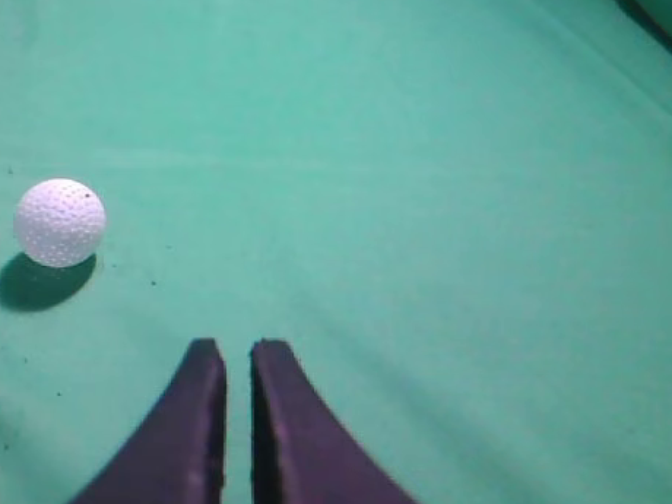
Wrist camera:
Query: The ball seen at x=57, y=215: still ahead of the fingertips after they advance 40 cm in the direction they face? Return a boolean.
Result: False
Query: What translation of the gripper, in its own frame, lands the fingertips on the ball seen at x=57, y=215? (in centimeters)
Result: Move the gripper 7.3 cm left, 7.0 cm down and 18.2 cm forward.
